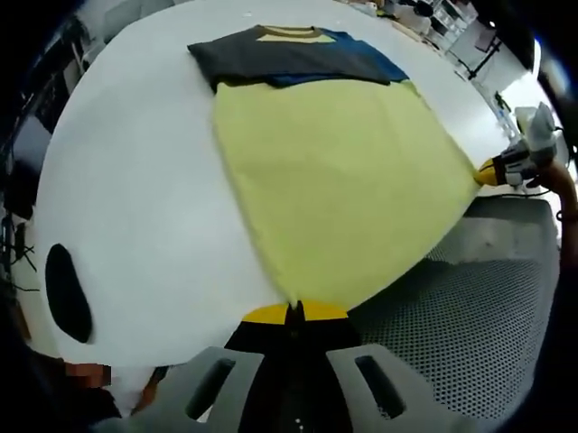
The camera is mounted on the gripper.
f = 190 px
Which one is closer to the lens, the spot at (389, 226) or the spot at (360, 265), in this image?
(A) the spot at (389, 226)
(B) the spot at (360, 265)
B
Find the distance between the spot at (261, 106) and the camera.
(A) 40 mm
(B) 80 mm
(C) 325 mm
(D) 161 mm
D
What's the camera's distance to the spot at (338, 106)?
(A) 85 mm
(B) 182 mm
B
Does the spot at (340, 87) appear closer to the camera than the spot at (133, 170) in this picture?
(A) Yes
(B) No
B
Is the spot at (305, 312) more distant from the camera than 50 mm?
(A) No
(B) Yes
B
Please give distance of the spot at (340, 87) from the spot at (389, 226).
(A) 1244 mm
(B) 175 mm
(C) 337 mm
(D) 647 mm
B
